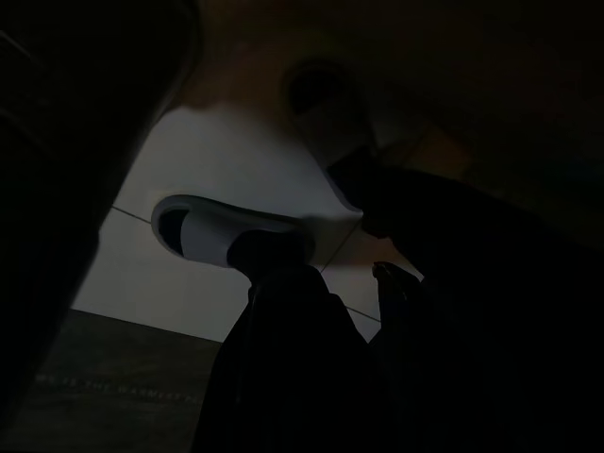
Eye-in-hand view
For this image, determine the depth of the surface at (75, 338).
A: 38.0 centimetres B: 11.0 centimetres C: 20.4 centimetres D: 70.8 centimetres
D: 70.8 centimetres
Would you say the surface at (186, 343) or the surface at (197, 209) is farther from the camera?
A: the surface at (186, 343) B: the surface at (197, 209)
A: the surface at (186, 343)
Is the gap between the camera and the surface at (128, 209) smaller than 100 centimetres?
A: No B: Yes
B: Yes
At what distance from the camera does the surface at (160, 190) appear?
A: 272.8 centimetres B: 59.8 centimetres C: 127.7 centimetres
B: 59.8 centimetres
Let me know the depth of the surface at (120, 390).
A: 17.0 centimetres B: 46.7 centimetres C: 77.5 centimetres D: 28.2 centimetres
C: 77.5 centimetres
